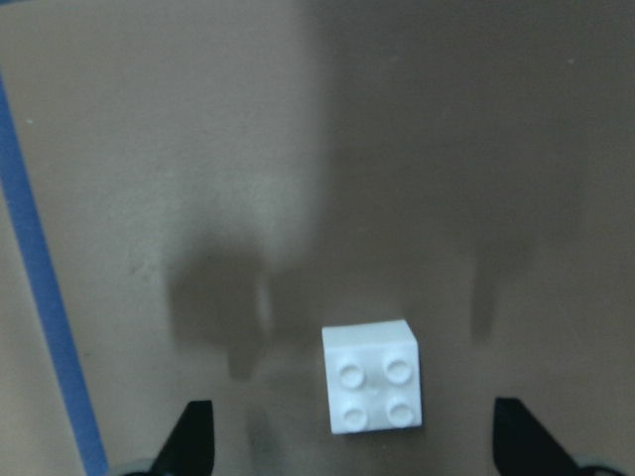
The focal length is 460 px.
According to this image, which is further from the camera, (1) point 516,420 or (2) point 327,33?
(2) point 327,33

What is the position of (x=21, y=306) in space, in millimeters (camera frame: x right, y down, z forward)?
(-111, 25, 171)

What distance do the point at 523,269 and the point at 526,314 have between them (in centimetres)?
1.8

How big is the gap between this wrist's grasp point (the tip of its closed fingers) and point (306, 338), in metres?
0.032

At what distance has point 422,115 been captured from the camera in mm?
162

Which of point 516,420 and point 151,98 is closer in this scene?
point 516,420

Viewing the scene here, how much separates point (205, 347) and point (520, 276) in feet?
0.404

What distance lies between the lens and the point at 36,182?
0.532 ft

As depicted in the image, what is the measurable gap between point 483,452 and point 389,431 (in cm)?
4.1

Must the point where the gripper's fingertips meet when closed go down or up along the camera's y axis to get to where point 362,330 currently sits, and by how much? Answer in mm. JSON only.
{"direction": "up", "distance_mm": 23}

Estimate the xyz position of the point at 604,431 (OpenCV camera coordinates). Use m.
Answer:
(0.118, 0.079, 0.189)

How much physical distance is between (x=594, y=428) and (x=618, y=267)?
6.9cm

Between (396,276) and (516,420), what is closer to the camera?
(516,420)

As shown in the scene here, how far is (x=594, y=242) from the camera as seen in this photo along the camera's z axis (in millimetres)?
173

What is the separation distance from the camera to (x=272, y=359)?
7.05 inches

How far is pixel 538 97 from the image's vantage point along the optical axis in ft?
0.532

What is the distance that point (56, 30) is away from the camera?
0.501ft

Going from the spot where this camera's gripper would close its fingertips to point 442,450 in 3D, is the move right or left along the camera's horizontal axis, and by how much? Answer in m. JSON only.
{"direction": "right", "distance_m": 0.038}

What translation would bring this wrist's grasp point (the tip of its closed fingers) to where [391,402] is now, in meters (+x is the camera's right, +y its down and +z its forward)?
(0.013, 0.000, 0.003)

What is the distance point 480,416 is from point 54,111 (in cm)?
19.7

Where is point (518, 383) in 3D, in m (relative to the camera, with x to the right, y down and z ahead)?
(0.079, 0.057, 0.184)

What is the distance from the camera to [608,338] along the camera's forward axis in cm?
18.1

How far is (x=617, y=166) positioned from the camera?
0.168 meters

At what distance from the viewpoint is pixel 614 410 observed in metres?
0.187

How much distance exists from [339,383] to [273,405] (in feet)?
0.113
